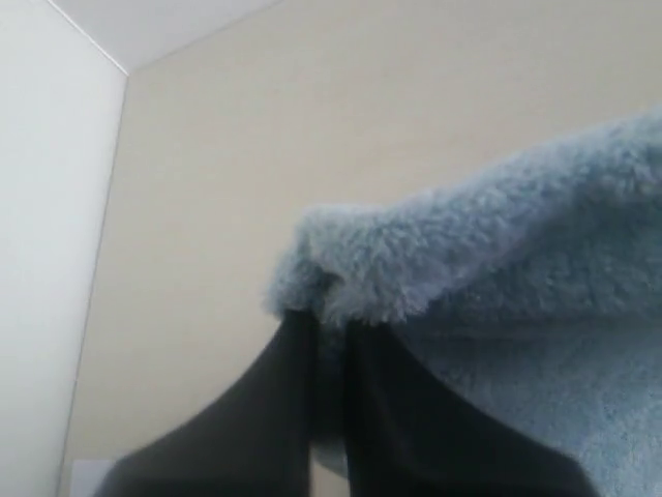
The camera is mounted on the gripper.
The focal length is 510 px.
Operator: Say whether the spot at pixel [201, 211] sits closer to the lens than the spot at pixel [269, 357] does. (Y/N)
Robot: N.
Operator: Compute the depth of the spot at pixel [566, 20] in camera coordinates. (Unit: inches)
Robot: Roughly 18.0 in.
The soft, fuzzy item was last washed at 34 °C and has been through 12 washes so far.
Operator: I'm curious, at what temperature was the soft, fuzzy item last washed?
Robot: It was last washed at 34 °C.
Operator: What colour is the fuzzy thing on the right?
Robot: Pale greyish blue
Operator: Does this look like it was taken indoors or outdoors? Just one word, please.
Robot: Indoors
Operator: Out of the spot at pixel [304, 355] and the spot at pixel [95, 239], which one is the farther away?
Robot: The spot at pixel [95, 239].
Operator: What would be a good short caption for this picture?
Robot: Gripper holding a fluffy cloth
